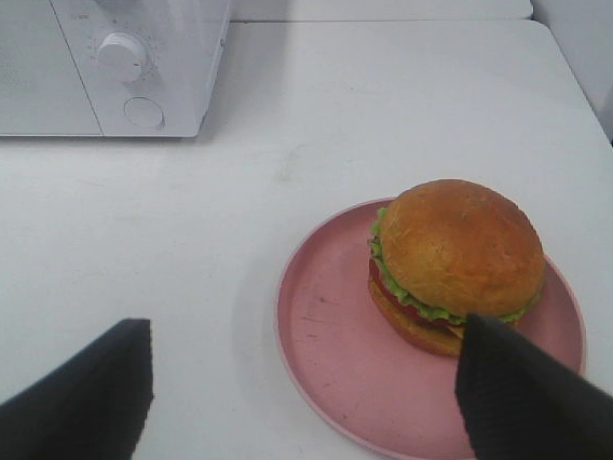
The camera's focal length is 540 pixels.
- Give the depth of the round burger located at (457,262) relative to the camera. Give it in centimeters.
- The camera is separated from the round burger located at (457,262) by 32.7cm.
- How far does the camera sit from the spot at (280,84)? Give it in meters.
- Looking through the camera, the spot at (280,84) is about 0.605m away.
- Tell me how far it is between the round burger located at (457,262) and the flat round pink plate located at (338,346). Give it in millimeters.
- distance from the round burger located at (457,262) to the flat round pink plate located at (338,346) is roughly 114mm
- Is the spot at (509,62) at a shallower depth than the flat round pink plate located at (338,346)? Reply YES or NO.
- NO
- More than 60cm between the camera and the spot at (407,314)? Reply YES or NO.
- NO
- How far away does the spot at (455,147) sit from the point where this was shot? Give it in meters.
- The distance between the lens and the spot at (455,147) is 0.530m.
